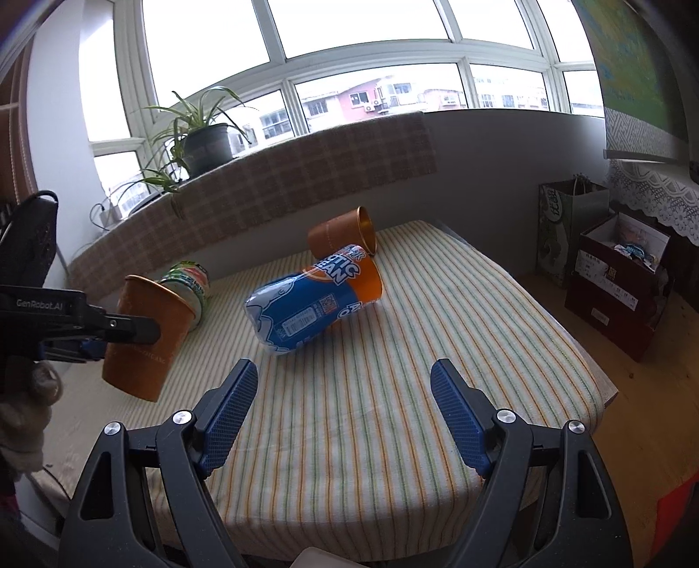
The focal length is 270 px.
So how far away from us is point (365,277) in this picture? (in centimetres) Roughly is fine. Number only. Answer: 25
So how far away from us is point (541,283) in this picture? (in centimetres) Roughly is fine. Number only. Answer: 56
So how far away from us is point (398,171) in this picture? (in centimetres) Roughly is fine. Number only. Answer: 45
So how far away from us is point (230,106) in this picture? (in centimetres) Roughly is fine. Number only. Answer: 90
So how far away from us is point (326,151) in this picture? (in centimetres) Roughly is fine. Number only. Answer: 42
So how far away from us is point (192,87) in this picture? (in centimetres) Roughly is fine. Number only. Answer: 82
